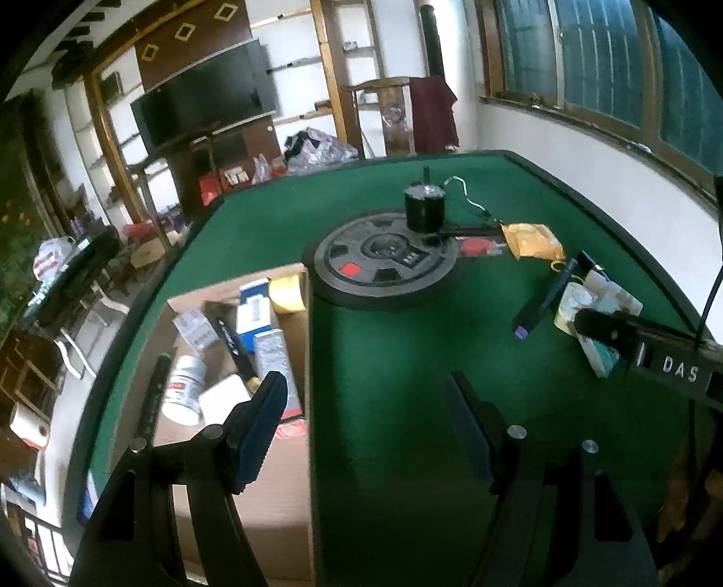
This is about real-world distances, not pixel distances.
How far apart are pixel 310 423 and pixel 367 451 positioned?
45 millimetres

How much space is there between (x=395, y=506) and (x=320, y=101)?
223.1 centimetres

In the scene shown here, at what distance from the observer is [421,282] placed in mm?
295

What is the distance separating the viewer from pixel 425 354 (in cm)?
23.2

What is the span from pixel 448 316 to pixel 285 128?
214.5 centimetres

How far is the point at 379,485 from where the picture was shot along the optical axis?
160 mm

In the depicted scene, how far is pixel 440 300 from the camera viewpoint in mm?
272

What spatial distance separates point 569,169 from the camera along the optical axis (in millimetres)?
966

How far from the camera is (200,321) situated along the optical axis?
0.25m

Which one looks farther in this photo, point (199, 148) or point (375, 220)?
point (199, 148)

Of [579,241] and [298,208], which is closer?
[579,241]

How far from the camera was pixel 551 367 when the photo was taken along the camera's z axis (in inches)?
7.71

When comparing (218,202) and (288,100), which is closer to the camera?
(218,202)

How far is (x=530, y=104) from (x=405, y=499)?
6.027 feet

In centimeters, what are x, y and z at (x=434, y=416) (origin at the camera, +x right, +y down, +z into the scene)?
(5.3, 8.1, 19.0)

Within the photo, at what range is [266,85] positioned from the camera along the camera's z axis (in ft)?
4.60

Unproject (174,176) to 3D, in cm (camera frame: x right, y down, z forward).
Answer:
(-64.6, -44.6, 71.1)

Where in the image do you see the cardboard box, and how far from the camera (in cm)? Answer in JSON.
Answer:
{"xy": [288, 478], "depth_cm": 16.7}
